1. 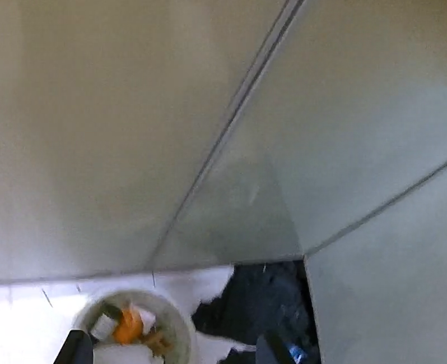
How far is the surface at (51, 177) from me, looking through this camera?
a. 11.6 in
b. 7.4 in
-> a.
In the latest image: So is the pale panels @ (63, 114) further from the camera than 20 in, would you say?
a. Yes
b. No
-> b.
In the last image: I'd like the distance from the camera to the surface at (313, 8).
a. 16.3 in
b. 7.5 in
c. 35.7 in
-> b.
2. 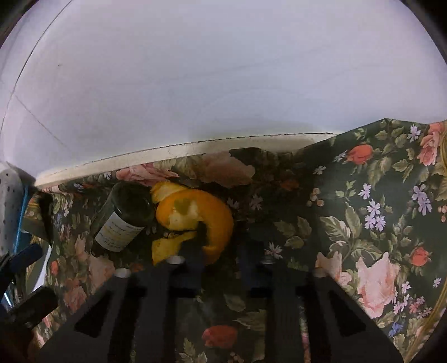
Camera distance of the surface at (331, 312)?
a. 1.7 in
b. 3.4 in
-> a.
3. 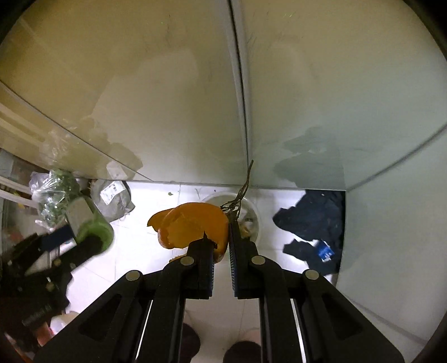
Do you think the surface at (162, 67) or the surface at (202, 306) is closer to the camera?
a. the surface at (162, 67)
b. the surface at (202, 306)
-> a.
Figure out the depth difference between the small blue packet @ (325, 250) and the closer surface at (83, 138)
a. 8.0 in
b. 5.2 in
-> a.
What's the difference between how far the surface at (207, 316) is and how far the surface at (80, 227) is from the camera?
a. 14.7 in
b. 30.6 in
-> a.
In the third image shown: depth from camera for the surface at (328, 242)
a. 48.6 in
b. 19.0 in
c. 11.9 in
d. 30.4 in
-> b.
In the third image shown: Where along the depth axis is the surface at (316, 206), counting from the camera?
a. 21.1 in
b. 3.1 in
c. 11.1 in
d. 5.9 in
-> a.
